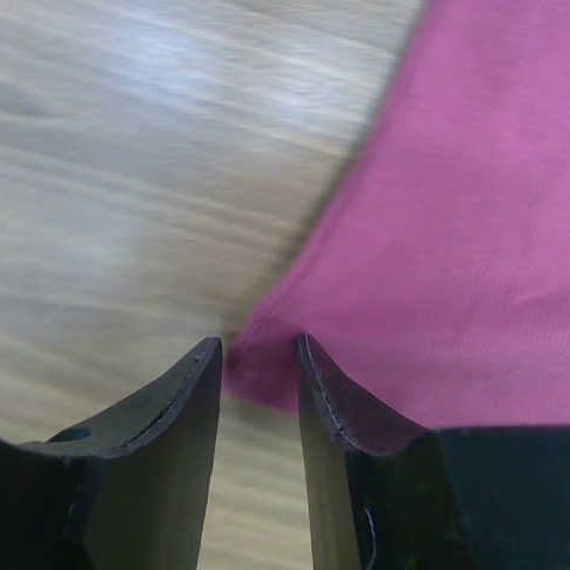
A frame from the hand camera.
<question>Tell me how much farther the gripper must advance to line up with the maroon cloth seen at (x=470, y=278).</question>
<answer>1.7 centimetres along the approach axis.</answer>
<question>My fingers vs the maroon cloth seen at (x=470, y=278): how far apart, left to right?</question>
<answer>Best guess: 6.8 centimetres to the right.</answer>
